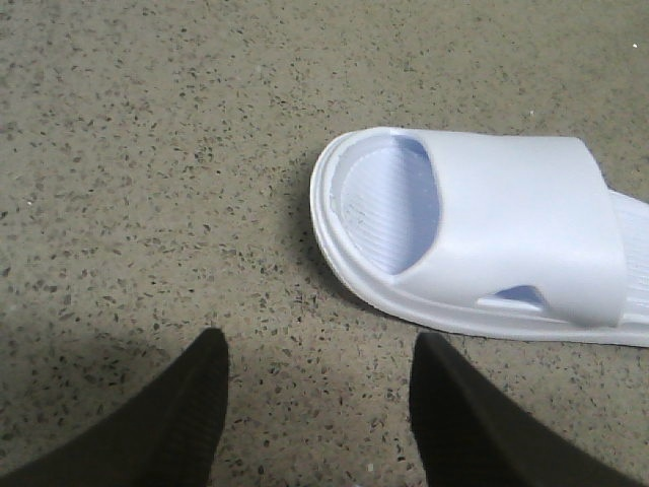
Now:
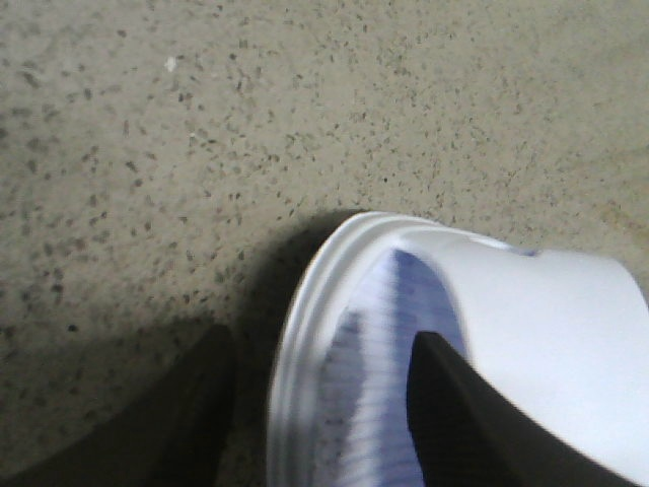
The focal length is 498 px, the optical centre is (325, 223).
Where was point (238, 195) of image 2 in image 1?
[300, 126]
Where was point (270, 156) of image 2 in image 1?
[318, 109]
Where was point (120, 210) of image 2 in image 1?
[237, 127]
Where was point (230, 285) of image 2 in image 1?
[298, 166]
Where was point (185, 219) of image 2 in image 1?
[270, 134]
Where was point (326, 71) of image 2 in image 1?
[353, 70]
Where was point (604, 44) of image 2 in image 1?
[620, 50]
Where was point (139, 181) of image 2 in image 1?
[246, 115]
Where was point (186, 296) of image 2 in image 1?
[272, 167]
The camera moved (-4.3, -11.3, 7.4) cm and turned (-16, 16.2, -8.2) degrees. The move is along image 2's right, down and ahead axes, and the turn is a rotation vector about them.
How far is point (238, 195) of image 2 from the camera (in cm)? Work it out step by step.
Same point in image 1: (300, 126)
Lens distortion: small
With the camera's turn undone = (300, 126) rotated by (16, -16.2, 8.2) degrees = (170, -56)
Disparity in y = -56 − 195 = -251 px
Pixels from centre = -56 − 223 = -279 px
Depth = (focal length × move down − pixels from centre × move ahead) / disparity = (498 × (-11.3) − (-279) × 7.4) / (-251) = (-5627.4 − (-2064.6)) / (-251) = -3562.8 / (-251) = 14.2 cm
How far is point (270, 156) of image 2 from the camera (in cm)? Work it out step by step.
Same point in image 1: (318, 109)
Lens distortion: small
With the camera's turn undone = (318, 109) rotated by (16, -16.2, 8.2) degrees = (193, -72)
Disparity in y = -72 − 156 = -228 px
Pixels from centre = -72 − 223 = -295 px
Depth = (focal length × move down − pixels from centre × move ahead) / disparity = (498 × (-11.3) − (-295) × 7.4) / (-228) = (-5627.4 − (-2183)) / (-228) = -3444.4 / (-228) = 15.1 cm
